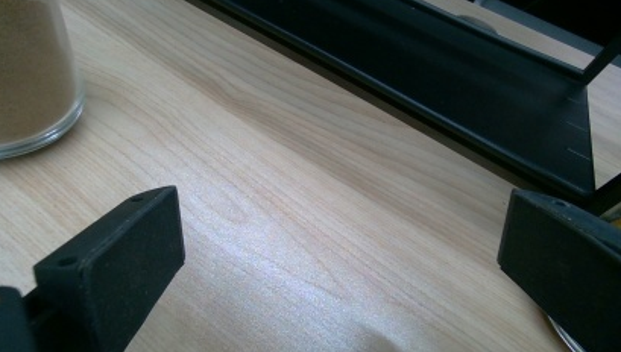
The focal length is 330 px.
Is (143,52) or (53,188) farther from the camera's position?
(143,52)

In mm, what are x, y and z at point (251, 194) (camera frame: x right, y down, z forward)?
(-21, 7, 116)

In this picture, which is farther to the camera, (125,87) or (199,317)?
(125,87)

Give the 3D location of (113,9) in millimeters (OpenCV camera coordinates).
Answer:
(-106, -90, 176)

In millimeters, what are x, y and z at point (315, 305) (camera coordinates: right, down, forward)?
(1, 37, 95)

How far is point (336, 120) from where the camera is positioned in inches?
5.97

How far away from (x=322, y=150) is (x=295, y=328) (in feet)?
0.233

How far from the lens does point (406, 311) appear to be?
0.100m

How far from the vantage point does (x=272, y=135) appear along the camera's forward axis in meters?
0.137

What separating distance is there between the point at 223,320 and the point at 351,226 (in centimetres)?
5.1

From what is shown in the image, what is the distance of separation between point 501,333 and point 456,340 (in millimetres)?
17

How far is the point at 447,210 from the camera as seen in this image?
130mm

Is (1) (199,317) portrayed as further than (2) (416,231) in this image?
No

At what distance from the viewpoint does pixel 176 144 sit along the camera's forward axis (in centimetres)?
12.3

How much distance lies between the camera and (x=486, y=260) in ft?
0.389

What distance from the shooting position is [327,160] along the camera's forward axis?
13.5cm

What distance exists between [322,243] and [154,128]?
77 mm

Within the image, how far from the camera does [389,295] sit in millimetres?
102

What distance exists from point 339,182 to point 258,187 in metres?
0.031

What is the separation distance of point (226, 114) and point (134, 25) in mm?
83

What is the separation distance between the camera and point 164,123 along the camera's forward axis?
0.129m
